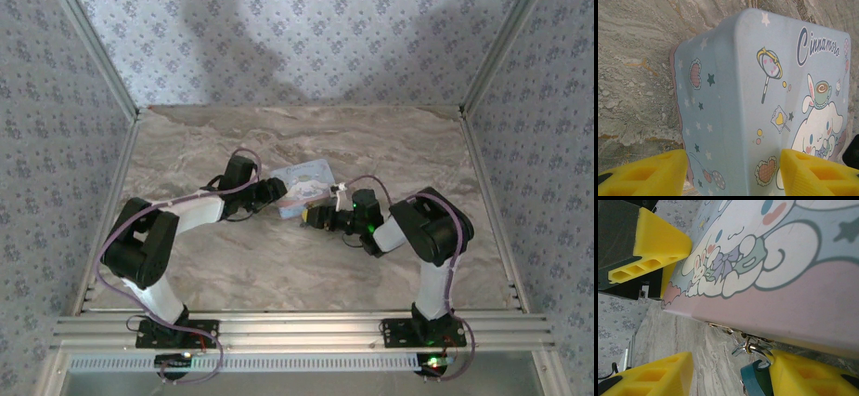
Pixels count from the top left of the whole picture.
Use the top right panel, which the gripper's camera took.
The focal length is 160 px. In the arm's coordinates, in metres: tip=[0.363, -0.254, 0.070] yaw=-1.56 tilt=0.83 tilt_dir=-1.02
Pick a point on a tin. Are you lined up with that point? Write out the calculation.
Tin: pixel (732, 102)
Spot straight below the gripper: (732, 158)
Error right in the picture ≈ -0.013 m
Error up in the picture ≈ 0.034 m
Picture right, in the arm's axes = (cos(yaw), sin(yaw)) = (cos(-1.56), sin(-1.56)) = (0.011, -1.000)
Picture up, in the arm's axes = (-sin(yaw), cos(yaw)) = (1.000, 0.011)
Move = error right * picture right + error up * picture up = -0.013 * (0.011, -1.000) + 0.034 * (1.000, 0.011) = (0.034, 0.013) m
Target = tip + move = (0.363, -0.254) + (0.034, 0.013) = (0.397, -0.241) m
Length of the move = sqrt(0.034^2 + 0.013^2) = 0.036 m
Lined up (within 0.02 m)? 0.036 >= 0.02, so no
